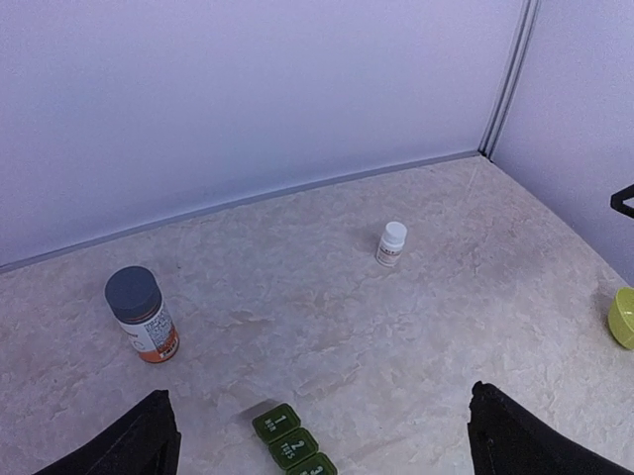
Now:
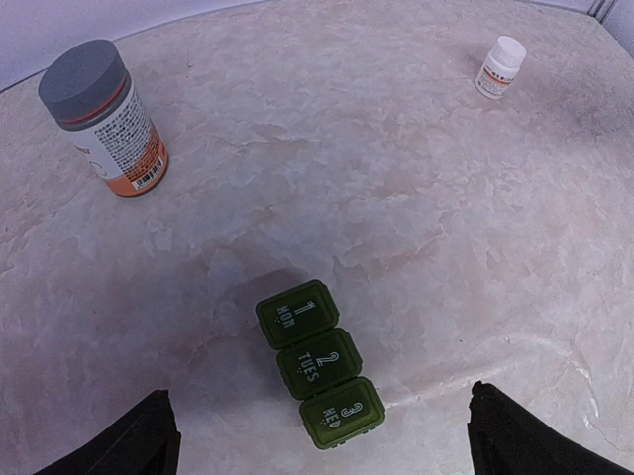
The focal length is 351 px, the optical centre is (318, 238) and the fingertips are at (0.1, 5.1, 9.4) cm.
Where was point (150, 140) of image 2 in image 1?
[171, 327]
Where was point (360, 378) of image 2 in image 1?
[318, 453]
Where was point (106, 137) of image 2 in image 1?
[150, 328]
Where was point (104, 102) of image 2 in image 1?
[150, 309]
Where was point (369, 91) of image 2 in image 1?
[303, 279]
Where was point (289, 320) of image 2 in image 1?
[272, 427]
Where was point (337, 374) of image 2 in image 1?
[305, 453]
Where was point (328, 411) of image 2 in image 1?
[303, 473]
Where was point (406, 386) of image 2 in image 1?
[350, 459]
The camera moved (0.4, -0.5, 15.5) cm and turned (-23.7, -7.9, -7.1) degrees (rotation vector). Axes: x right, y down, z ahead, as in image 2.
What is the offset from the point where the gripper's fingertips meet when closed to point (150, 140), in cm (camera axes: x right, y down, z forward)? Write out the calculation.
In image 1: (171, 327)
Lens distortion: significant, but it mostly cancels in the depth
With the camera's turn undone = (171, 327) rotated by (23.7, 7.9, 7.1) degrees = (226, 164)
Parallax in x = 226 - 150 = 76 px
Pixels from centre = 226 - 318 = -92 px
Depth = (focal length * move right - pixels from centre * move ahead) / parallax = (351 * 0.4 - (-92) * 15.5) / 76 = (140.4 - (-1426)) / 76 = 1566.4 / 76 = 20.6 cm
Right of the camera: about -11.0 cm
Down from the camera: about -6.5 cm
Offset = (right, down, depth) - fingertips = (-11.0, -6.5, 20.6) - (0.1, 5.1, 9.4) = (-11.1, -11.6, 11.2) cm
Would the fingertips close on that exact spot? no
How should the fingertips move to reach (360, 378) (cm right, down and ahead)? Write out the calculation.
In image 1: (318, 453)
Lens distortion: too large to triangulate
Estimated depth: about 17.3 cm
Right of the camera: about 2.2 cm
Down from the camera: about 7.4 cm
Offset = (right, down, depth) - fingertips = (2.2, 7.4, 17.3) - (0.1, 5.1, 9.4) = (2.1, 2.3, 7.9) cm
Would the fingertips close on that exact spot? no
